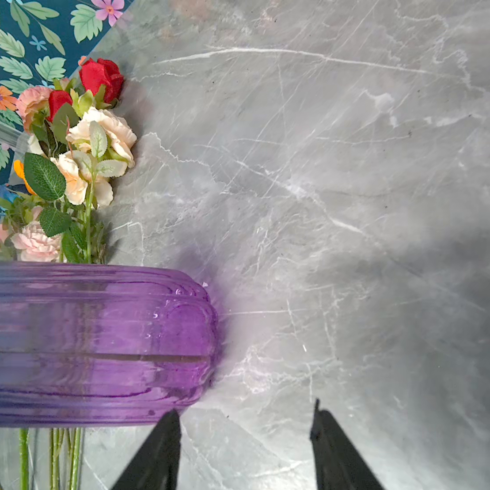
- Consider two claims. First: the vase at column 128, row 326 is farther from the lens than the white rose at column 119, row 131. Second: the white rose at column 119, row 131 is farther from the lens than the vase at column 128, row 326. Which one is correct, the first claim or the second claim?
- the second claim
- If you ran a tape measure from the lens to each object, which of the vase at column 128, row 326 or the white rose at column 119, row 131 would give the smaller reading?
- the vase
